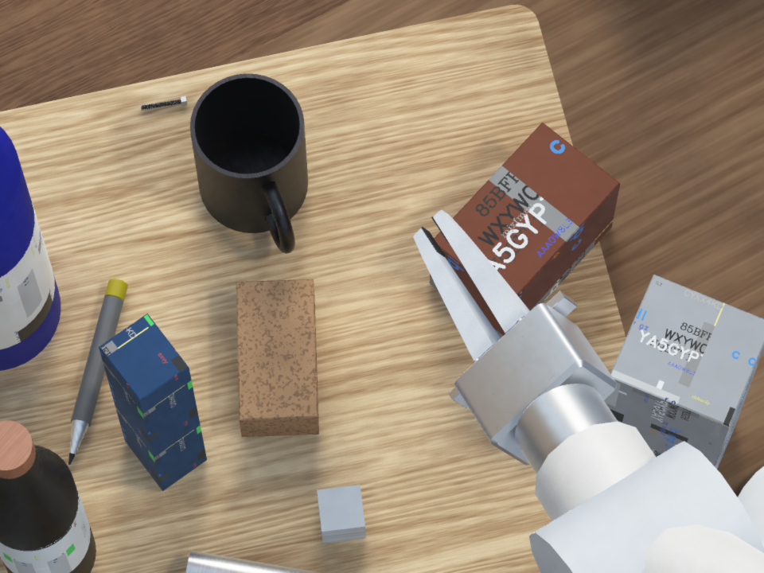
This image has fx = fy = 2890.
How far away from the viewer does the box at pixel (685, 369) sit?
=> Estimated at 1.71 meters.
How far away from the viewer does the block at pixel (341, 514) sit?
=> Estimated at 1.86 meters.
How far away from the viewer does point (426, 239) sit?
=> Estimated at 1.70 meters.
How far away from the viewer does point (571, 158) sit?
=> Estimated at 1.89 meters.
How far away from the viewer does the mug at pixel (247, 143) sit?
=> Estimated at 1.98 meters.
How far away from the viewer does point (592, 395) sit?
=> Estimated at 1.58 meters.
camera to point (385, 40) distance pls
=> Roughly 2.01 meters.
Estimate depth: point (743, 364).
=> 1.71 meters.
